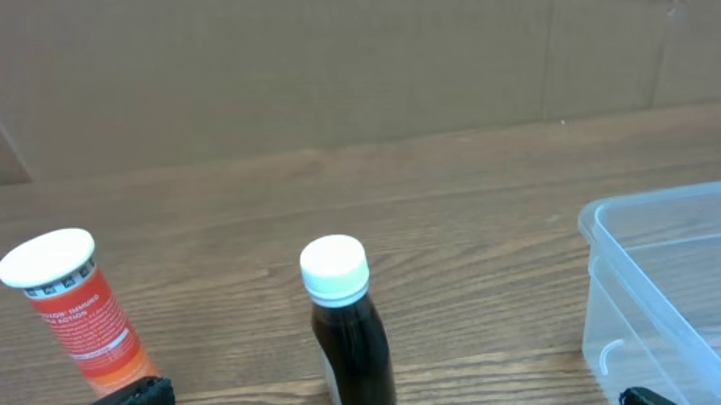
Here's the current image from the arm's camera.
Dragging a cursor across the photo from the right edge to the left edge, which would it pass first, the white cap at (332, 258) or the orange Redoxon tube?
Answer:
The white cap
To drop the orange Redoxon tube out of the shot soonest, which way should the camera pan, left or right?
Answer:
Right
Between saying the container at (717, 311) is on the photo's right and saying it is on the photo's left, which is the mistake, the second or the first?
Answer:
The second
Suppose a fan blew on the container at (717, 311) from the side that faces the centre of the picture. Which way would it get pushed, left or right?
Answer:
Right
